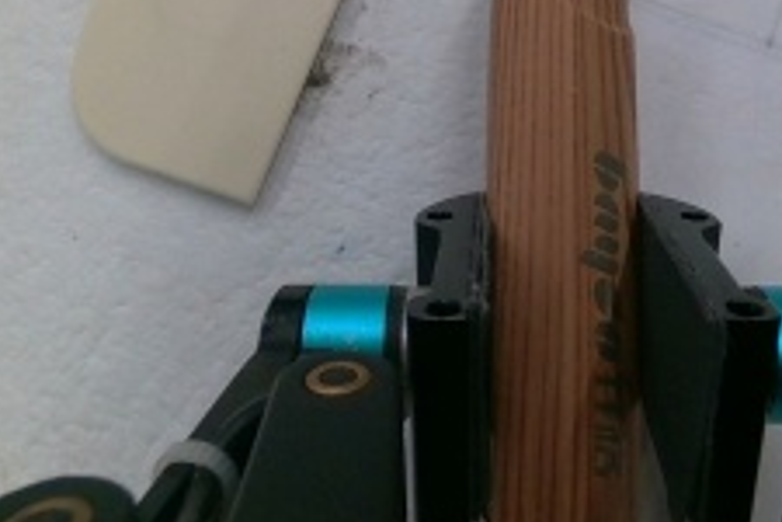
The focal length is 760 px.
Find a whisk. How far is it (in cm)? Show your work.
Location: (561, 276)
Edges: (491, 222), (634, 222)
Size in the image = 634 - 491 = 143 px
Actual size ≈ 1.6 cm
Depth = focal length * actual size / size in the image = 760 * 1.6 / 143 = 8.5 cm
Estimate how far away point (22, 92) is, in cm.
12.7
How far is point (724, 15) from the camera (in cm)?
12.3
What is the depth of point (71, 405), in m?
0.114
